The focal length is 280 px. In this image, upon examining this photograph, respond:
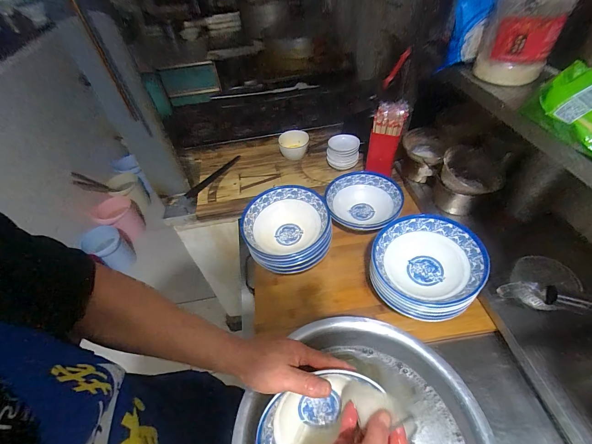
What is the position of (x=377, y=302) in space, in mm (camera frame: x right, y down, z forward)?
(179, 176, 616)

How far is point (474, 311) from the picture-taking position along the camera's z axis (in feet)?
1.899

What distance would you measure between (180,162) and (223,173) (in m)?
0.197

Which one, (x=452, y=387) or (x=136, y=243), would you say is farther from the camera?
(x=136, y=243)

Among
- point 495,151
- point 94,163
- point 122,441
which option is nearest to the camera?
point 122,441

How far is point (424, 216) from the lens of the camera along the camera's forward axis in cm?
58.6

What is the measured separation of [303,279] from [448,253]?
12.39 inches

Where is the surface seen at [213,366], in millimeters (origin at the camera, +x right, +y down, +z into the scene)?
(-112, 196, 379)

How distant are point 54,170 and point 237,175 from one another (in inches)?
61.79

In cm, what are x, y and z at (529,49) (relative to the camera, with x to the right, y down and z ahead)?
(38.0, -28.0, 45.6)

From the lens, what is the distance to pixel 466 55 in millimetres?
549

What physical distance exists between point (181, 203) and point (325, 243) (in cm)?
52.8

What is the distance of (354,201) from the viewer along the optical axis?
2.572ft

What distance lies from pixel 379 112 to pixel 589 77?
39.3 cm

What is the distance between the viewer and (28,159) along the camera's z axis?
1682mm

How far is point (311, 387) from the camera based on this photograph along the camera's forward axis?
0.350m

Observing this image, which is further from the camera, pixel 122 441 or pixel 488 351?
pixel 488 351

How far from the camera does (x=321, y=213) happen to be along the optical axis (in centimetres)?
63.4

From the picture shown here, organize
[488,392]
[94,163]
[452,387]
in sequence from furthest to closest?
1. [94,163]
2. [488,392]
3. [452,387]

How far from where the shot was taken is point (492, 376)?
0.539 metres

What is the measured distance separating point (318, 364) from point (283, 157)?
694 mm

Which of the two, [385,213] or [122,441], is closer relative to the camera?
[122,441]

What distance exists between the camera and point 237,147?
99.0 centimetres
